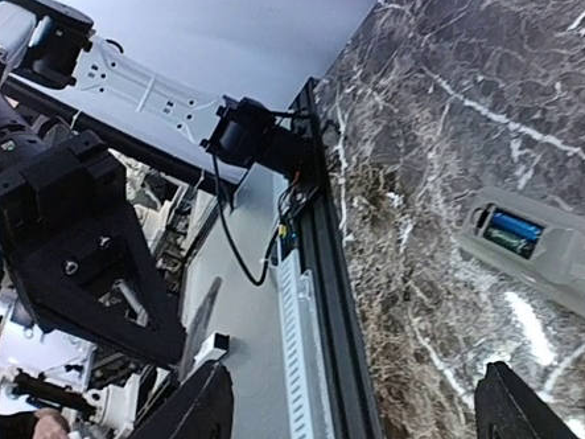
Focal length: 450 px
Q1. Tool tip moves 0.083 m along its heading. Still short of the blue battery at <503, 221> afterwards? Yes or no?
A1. yes

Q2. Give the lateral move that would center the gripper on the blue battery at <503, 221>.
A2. right by 0.093 m

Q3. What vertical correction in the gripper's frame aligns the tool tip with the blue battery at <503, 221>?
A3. down by 0.068 m

